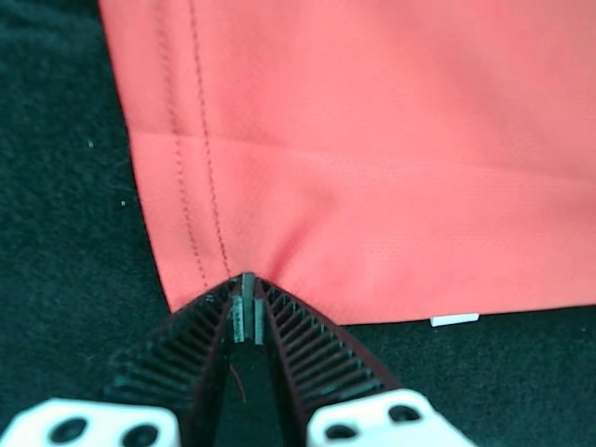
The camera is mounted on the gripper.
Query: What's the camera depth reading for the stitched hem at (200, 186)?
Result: 112 millimeters
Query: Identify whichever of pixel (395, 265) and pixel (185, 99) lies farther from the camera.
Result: Pixel (395, 265)
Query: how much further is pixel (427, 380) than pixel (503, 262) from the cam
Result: 34 millimeters
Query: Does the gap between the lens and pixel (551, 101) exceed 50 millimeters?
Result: Yes
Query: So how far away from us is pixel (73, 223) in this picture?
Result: 118 millimeters
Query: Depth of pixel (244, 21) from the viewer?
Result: 104 millimeters
